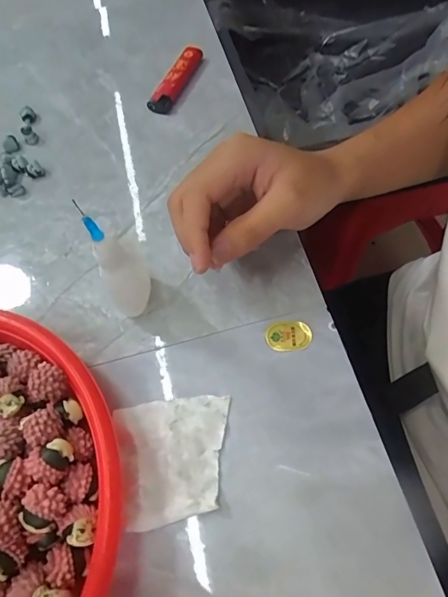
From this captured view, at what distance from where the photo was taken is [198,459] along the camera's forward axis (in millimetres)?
229

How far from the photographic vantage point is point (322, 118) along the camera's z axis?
1.890 ft

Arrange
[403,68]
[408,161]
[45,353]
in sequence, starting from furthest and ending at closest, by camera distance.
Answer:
[403,68] > [408,161] > [45,353]

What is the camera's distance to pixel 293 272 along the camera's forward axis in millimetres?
279

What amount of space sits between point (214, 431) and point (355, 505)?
0.271 feet

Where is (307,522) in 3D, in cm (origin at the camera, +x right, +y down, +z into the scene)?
(4.3, 11.5, 21.2)

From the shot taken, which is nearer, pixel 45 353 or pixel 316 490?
pixel 316 490

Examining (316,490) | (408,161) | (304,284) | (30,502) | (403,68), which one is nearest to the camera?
(30,502)

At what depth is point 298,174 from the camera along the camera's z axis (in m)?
0.238

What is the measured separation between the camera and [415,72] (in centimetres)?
65.1

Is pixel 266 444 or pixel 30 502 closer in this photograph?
pixel 30 502

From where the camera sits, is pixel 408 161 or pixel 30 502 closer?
pixel 30 502

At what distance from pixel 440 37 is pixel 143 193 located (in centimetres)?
63.6

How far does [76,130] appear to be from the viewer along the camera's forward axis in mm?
362

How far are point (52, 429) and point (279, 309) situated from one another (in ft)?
0.487

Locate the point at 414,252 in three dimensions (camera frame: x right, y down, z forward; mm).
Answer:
(369, -90, 797)

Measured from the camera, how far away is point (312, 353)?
0.253m

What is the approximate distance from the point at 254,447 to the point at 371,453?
0.063 meters

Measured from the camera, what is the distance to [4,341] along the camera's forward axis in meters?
0.257

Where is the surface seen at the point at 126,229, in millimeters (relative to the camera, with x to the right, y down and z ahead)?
(-72, -51, 307)

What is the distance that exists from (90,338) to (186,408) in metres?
0.080

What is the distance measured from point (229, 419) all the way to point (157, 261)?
0.395ft

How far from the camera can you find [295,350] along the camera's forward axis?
0.834ft
